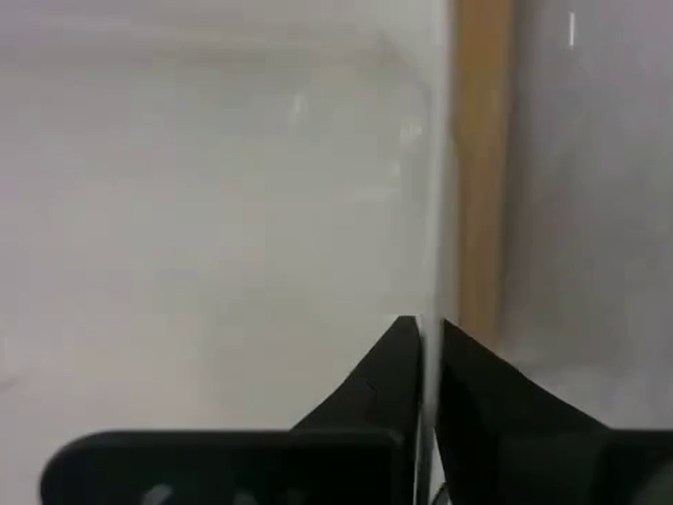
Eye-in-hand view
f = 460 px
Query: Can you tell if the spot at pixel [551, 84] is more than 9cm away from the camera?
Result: yep
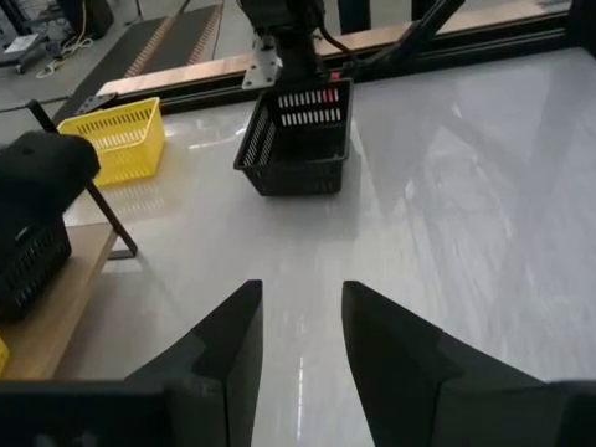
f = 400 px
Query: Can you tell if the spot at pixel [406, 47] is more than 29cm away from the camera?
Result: yep
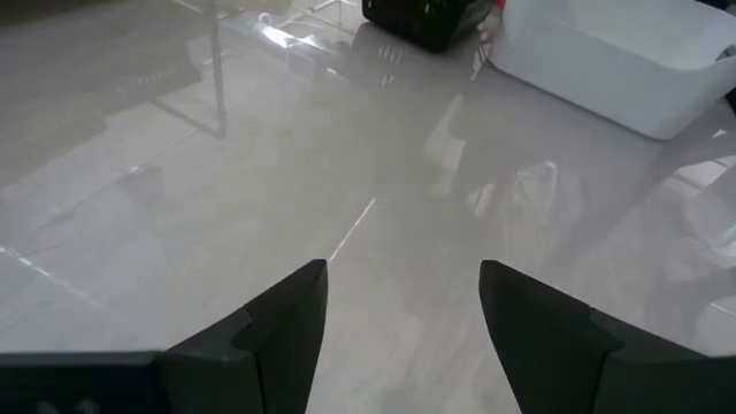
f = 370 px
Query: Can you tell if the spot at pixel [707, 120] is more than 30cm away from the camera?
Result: yep
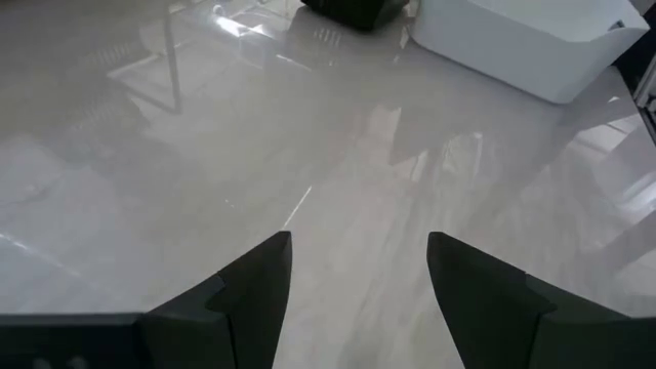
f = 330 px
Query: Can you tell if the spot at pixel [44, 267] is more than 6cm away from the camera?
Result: yep
